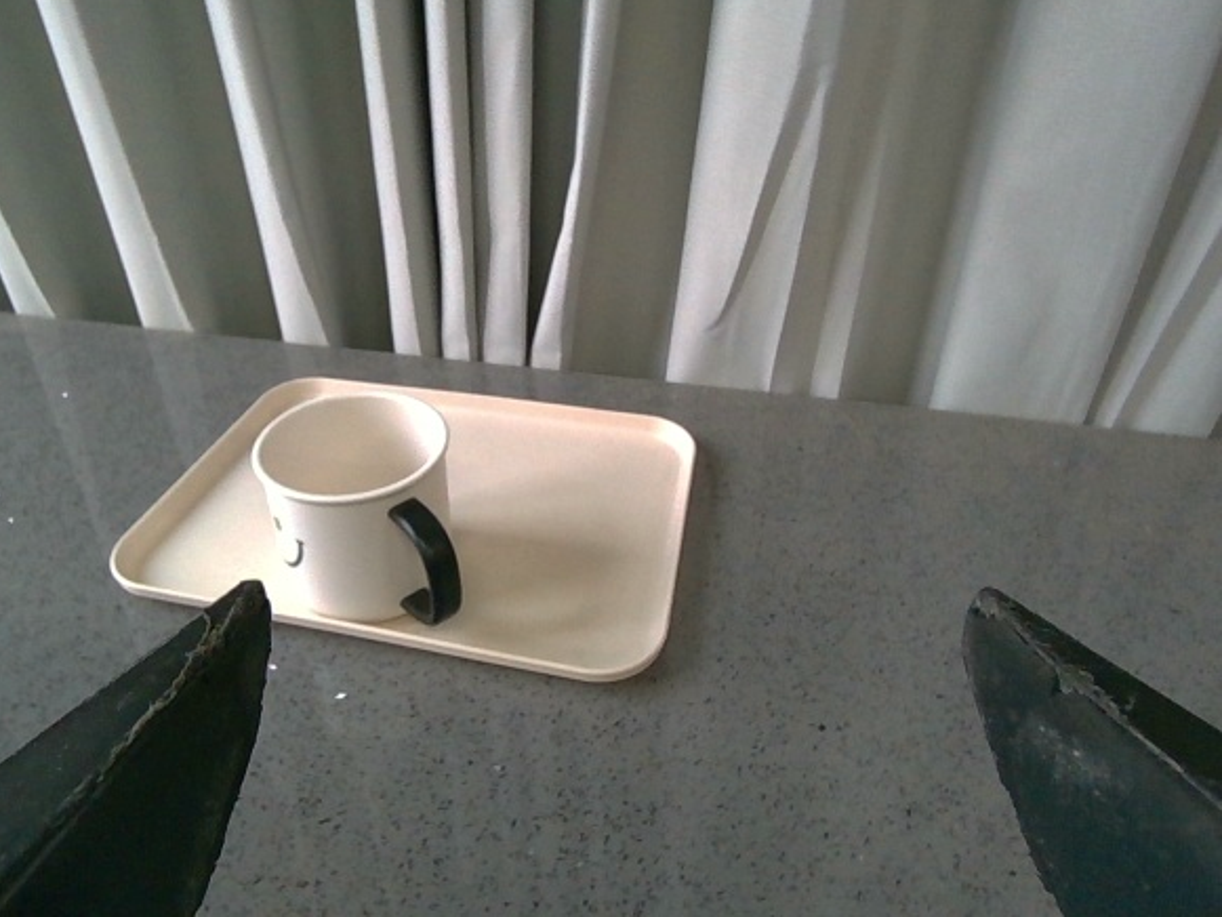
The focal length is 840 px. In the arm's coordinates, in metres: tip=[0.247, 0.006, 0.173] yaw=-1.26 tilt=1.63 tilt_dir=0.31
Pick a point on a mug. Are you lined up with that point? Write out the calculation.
Mug: at (352, 503)
Spot straight below the gripper: below the picture
Gap right in the picture ~ -0.100 m
Gap up in the picture ~ 0.240 m
Picture right, in the arm's axes = (cos(yaw), sin(yaw)) = (cos(-1.26), sin(-1.26)) = (0.306, -0.952)
Picture up, in the arm's axes = (-sin(yaw), cos(yaw)) = (0.952, 0.306)
Move = gap right * picture right + gap up * picture up = -0.100 * (0.306, -0.952) + 0.240 * (0.952, 0.306) = (0.198, 0.169) m
New position = tip + move = (0.247, 0.006) + (0.198, 0.169) = (0.445, 0.175) m
Length of the move = sqrt(0.198**2 + 0.169**2) = 0.260 m
Lined up (within 0.02 m)? 0.260 >= 0.02, so no
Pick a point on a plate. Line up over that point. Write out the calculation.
Plate: at (568, 539)
Spot straight below the gripper: below the picture
Gap right in the picture ~ -0.003 m
Gap up in the picture ~ 0.341 m
Picture right, in the arm's axes = (cos(yaw), sin(yaw)) = (cos(-1.26), sin(-1.26)) = (0.306, -0.952)
Picture up, in the arm's axes = (-sin(yaw), cos(yaw)) = (0.952, 0.306)
Move = gap right * picture right + gap up * picture up = -0.003 * (0.306, -0.952) + 0.341 * (0.952, 0.306) = (0.324, 0.107) m
New position = tip + move = (0.247, 0.006) + (0.324, 0.107) = (0.571, 0.113) m
Length of the move = sqrt(0.324**2 + 0.107**2) = 0.341 m
Lined up before the move (within 0.02 m)? 0.341 >= 0.02, so no
